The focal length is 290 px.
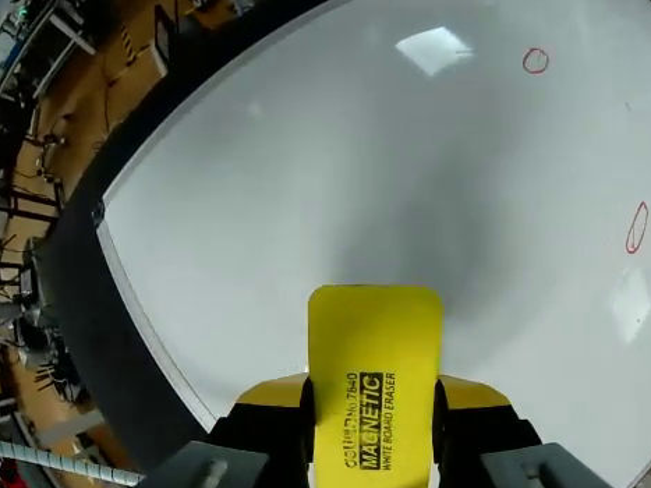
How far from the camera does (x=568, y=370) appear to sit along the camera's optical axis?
133 millimetres

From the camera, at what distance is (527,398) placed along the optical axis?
5.44 inches

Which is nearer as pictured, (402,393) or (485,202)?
(402,393)

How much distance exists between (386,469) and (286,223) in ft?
0.464

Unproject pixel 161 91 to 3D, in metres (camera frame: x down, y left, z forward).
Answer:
(-0.143, 0.163, 0.221)

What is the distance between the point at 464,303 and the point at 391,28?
8.24 inches

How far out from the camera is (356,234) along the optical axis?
0.170 metres

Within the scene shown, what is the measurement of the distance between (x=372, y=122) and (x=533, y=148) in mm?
110

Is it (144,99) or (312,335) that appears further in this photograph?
(144,99)

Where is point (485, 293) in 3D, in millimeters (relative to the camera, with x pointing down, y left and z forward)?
(29, -93, 152)

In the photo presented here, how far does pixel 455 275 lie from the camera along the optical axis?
6.17 inches

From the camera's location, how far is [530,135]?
154 mm

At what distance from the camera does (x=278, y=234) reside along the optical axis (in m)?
0.179

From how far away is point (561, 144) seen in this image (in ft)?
0.488

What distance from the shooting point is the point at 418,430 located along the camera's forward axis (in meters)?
0.081

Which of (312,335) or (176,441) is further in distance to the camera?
(176,441)

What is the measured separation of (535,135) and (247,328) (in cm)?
23.2

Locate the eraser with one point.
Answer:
(374, 343)
